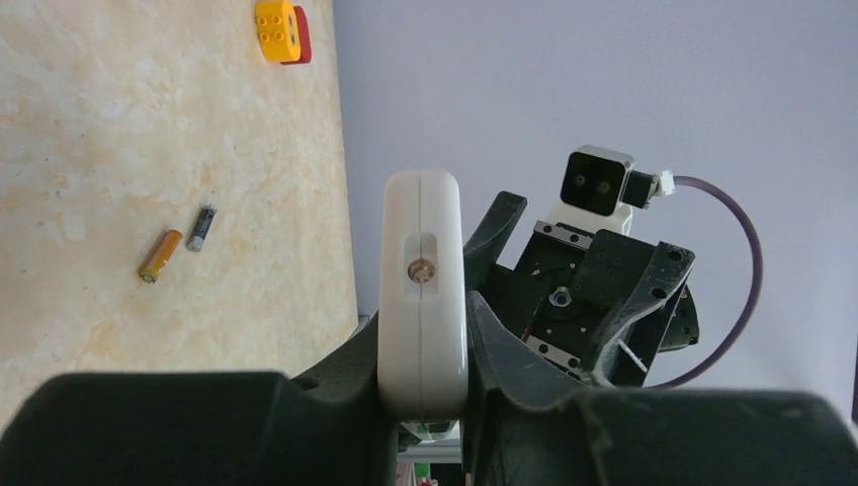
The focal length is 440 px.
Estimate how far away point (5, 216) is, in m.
0.210
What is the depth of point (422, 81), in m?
0.813
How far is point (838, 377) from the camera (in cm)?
82.9
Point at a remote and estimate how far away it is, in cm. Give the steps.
Location: (423, 254)
Edge pixels: (422, 170), (422, 420)
Size in the image = 420 - 170 = 250 px
True size ~ 5.3 cm
Distance from the camera = focal length * true size / size in the image = 440 * 5.3 / 250 = 9.3 cm
